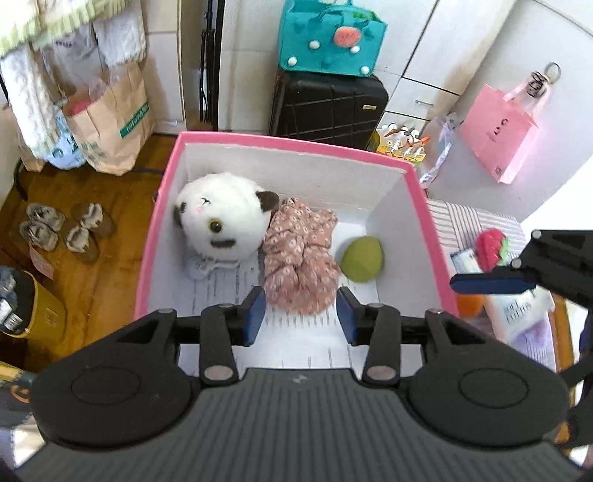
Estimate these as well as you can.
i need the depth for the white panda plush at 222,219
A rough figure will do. 19 centimeters
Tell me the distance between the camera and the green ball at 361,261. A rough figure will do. 26 centimeters
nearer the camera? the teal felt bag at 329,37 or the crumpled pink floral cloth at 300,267 The crumpled pink floral cloth
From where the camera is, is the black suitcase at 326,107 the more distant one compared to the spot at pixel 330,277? Yes
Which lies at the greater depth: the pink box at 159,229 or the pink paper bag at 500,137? The pink paper bag
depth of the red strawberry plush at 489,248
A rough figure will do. 31 centimeters
